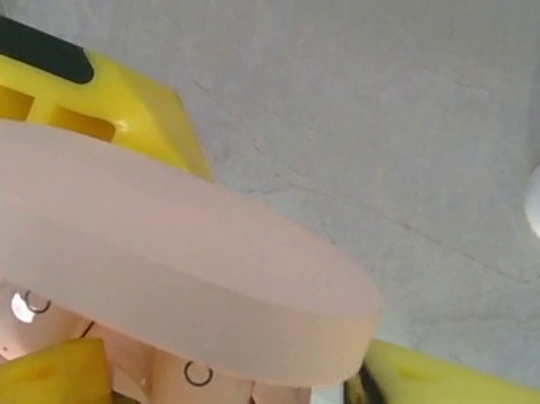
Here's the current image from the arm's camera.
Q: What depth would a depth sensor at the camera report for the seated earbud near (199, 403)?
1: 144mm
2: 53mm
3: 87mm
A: 3: 87mm
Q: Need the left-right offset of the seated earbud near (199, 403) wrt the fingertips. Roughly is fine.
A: 4mm to the left
